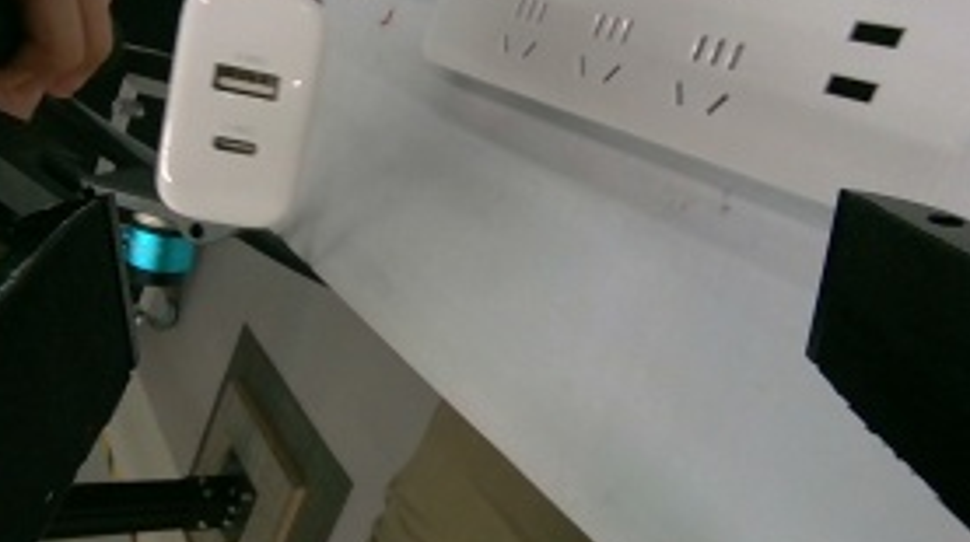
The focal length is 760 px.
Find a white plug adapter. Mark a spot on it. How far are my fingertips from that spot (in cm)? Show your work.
Where the fingertips would meet: at (454, 270), depth ≈ 11.2 cm
White plug adapter: at (250, 47), depth ≈ 14.5 cm
Forward = object depth - fingertip depth = 14.5 - 11.2 = 3.3 cm
Right of the fingertips ≈ -3.6 cm
Down from the fingertips ≈ -4.1 cm
Distance = √(forward² + right² + down²) = √(3.3² + (-3.6)² + (-4.1)²) = 6.4 cm
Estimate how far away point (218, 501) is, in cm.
191.0
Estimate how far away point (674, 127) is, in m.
0.228
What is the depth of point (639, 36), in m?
0.245
